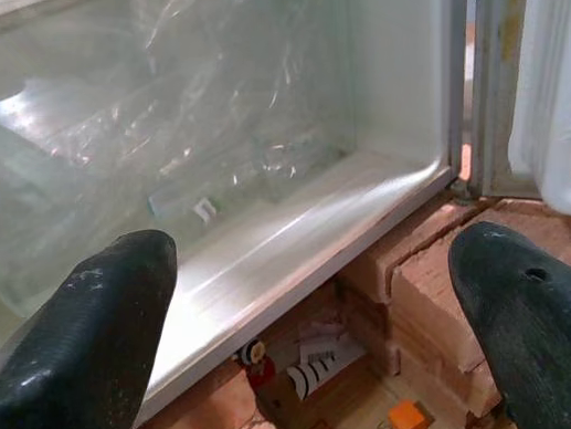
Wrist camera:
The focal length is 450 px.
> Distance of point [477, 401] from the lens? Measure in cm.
approximately 39.9 cm
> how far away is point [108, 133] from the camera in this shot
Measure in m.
approximately 0.321 m
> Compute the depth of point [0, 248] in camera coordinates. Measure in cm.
approximately 30.1 cm
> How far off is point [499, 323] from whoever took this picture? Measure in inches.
approximately 3.2 in
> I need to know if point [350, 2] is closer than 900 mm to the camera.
yes
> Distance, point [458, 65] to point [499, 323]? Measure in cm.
approximately 34.8 cm
